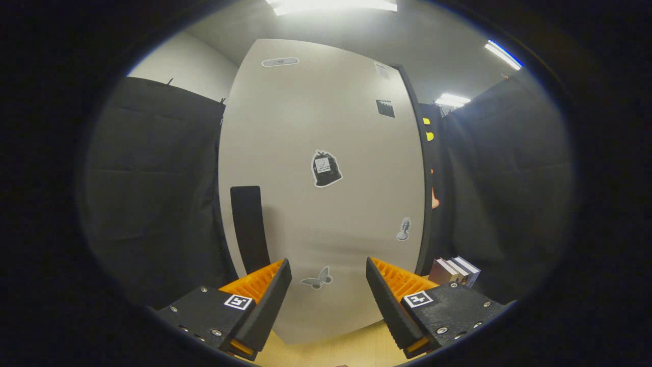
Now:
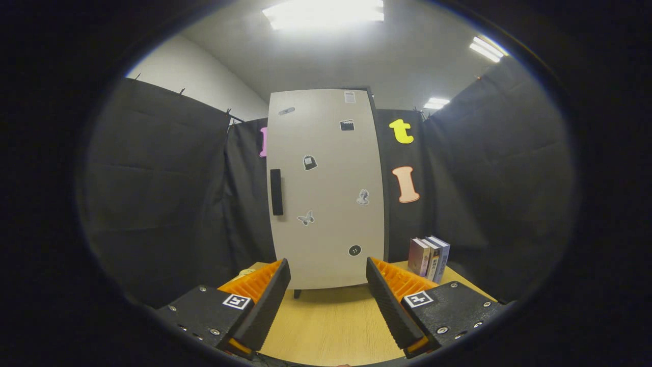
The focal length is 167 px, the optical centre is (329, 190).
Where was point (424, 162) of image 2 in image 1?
[444, 164]
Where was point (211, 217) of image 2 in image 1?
[200, 223]
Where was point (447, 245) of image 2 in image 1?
[477, 271]
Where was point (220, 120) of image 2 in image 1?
[212, 110]
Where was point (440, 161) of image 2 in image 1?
[462, 164]
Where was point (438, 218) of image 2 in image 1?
[455, 229]
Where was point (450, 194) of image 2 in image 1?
[471, 202]
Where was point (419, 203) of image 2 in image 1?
[438, 210]
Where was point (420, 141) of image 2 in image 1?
[440, 140]
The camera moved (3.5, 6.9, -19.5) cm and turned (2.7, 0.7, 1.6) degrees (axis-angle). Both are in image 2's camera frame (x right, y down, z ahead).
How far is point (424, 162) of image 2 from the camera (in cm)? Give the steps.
Same point in image 1: (444, 164)
Lens distortion: too large to triangulate
Depth ~ 122.7 cm
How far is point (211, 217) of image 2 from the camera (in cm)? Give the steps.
Same point in image 1: (200, 223)
Lens distortion: too large to triangulate
Depth ~ 94.8 cm
